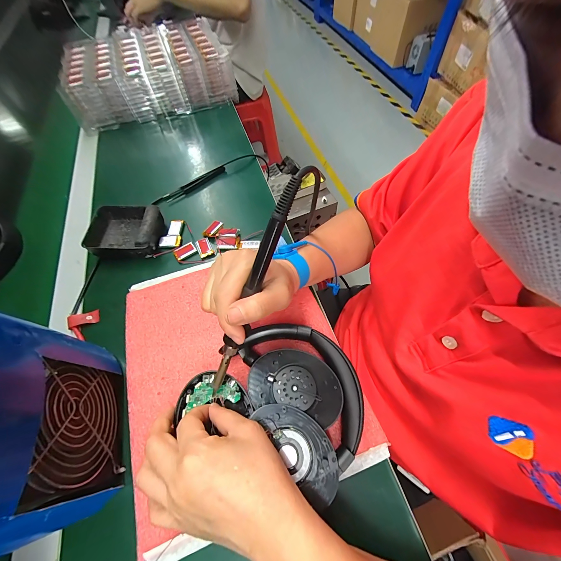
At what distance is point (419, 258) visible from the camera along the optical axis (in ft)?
0.845

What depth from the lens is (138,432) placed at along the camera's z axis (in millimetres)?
256

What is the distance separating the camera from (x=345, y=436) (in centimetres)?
22.8

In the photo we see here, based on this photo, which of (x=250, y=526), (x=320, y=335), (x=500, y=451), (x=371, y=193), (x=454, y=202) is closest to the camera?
(x=250, y=526)

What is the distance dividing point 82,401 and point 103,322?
122mm

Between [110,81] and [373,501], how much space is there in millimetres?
701

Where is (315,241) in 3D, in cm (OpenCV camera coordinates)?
(4.3, -4.9, 31.9)

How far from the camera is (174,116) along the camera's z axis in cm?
58.7

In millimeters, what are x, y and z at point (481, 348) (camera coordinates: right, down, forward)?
(152, 51, 194)

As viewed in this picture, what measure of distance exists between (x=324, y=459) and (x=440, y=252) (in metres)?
0.206

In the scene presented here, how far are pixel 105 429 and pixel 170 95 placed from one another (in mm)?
617

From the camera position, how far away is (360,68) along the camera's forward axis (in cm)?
209.5

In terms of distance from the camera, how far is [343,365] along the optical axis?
256 mm

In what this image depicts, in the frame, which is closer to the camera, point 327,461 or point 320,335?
point 327,461

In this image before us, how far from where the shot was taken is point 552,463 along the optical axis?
160mm

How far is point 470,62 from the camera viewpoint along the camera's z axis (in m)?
1.316

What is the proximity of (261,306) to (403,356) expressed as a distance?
17.3 cm

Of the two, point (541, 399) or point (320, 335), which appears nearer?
point (541, 399)

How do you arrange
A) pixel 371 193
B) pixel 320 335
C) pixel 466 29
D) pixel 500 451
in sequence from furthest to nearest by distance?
pixel 466 29, pixel 371 193, pixel 320 335, pixel 500 451

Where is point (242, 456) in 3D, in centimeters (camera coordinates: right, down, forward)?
(-2.7, 12.4, 18.0)

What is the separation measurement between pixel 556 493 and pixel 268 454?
0.184 m

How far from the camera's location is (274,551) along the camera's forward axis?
0.155 metres

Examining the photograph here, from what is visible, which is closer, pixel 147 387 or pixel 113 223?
pixel 147 387
